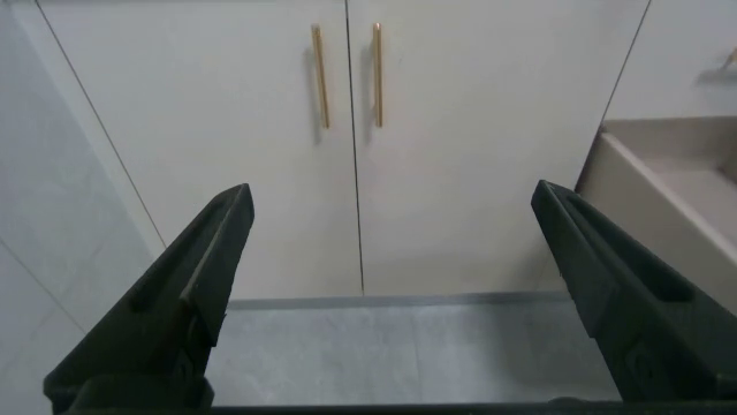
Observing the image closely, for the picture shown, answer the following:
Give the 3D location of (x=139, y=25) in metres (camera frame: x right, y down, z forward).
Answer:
(-0.280, -0.227, 0.467)

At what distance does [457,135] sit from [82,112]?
0.546 metres

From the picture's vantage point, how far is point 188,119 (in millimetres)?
552

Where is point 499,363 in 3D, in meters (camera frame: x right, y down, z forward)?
(0.299, 0.345, 0.852)

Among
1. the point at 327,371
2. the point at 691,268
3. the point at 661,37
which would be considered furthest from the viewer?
the point at 327,371

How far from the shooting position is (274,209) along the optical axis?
673mm

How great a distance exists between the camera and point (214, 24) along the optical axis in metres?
0.468

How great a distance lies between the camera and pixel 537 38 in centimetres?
49.1

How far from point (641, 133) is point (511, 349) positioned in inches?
20.62

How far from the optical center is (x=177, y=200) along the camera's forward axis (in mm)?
649

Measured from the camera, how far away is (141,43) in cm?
48.0

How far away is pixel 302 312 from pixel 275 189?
42.9 cm

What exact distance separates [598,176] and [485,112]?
23.0 cm

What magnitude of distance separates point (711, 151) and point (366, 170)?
662 mm

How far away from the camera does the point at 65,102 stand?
20.64 inches

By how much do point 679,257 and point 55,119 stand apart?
81.9 centimetres

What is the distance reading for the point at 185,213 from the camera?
0.672 m

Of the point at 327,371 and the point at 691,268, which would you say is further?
the point at 327,371

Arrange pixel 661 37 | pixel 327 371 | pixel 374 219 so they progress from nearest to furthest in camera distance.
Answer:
1. pixel 661 37
2. pixel 374 219
3. pixel 327 371

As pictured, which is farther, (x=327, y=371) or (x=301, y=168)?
(x=327, y=371)

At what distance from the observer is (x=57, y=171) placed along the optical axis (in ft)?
1.674

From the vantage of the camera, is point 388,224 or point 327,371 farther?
point 327,371

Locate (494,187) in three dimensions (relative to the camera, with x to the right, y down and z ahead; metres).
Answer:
(0.220, -0.040, 0.654)
